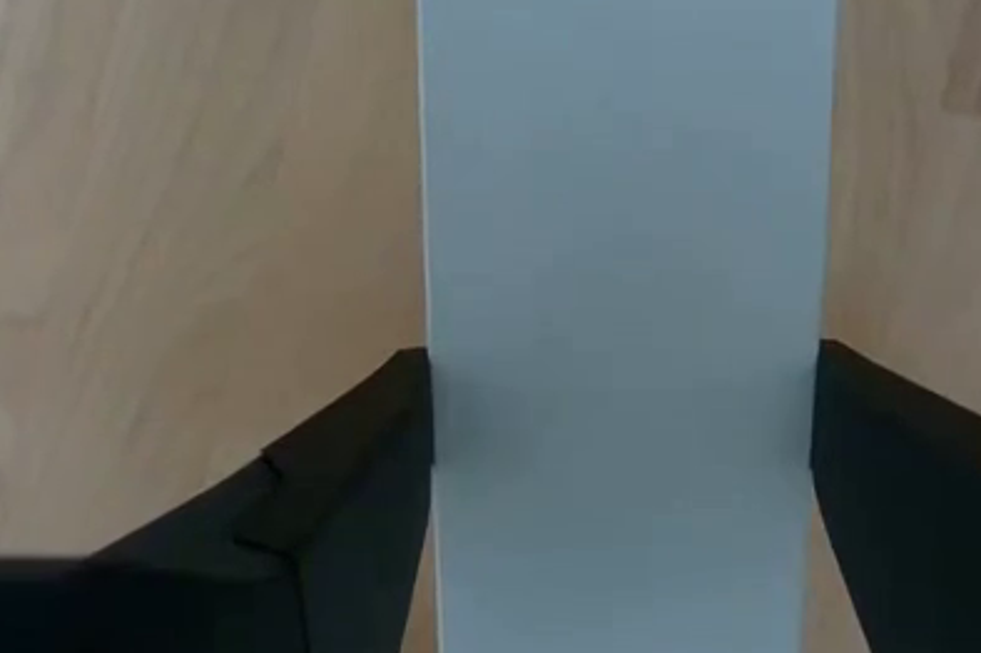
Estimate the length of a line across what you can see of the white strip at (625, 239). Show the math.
Real span: about 4.9 cm
Endpoints: (429, 239), (822, 239)
Apparent span = 822 - 429 = 393 px
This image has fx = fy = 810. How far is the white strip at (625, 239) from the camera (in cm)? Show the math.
Distance from the camera = focal length * real span / apparent span = 810 * 4.9 / 393 = 10.1 cm
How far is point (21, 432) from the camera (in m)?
0.177
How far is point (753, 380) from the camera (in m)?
0.101
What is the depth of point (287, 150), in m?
0.171
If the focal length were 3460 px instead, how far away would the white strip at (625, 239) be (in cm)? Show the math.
Distance from the camera = focal length * real span / apparent span = 3460 * 4.9 / 393 = 43.1 cm
